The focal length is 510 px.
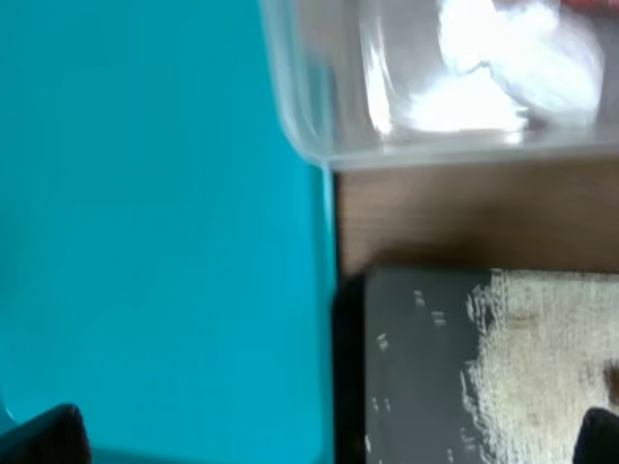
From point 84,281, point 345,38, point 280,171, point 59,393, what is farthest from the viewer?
point 59,393

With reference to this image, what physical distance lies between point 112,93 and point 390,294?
0.22m

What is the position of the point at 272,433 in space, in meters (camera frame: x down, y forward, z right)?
(0.136, 0.342, -0.025)

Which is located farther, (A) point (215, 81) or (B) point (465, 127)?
(A) point (215, 81)

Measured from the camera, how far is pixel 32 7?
0.34 m

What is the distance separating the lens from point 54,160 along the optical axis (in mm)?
359

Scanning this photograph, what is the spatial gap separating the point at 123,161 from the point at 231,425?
0.19 meters

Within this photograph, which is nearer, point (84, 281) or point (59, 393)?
point (84, 281)

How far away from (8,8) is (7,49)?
26 millimetres

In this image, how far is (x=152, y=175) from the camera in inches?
13.25

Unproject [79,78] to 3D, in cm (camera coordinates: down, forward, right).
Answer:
(-10.0, 34.1, -14.9)

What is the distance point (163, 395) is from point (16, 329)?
0.435 ft

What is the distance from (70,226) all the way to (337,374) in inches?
8.48

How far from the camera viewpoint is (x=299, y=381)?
0.33m

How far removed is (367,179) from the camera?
294 millimetres

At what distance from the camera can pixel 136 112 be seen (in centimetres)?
33.2

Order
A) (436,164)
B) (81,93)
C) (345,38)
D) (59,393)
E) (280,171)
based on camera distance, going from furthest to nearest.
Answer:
1. (59,393)
2. (81,93)
3. (280,171)
4. (436,164)
5. (345,38)

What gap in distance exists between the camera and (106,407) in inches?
15.12

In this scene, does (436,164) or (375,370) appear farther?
(375,370)

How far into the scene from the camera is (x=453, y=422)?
29.9cm

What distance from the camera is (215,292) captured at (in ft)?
1.10

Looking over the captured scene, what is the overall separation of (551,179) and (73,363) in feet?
1.15

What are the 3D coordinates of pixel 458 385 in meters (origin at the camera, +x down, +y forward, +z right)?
(0.090, 0.294, 0.088)
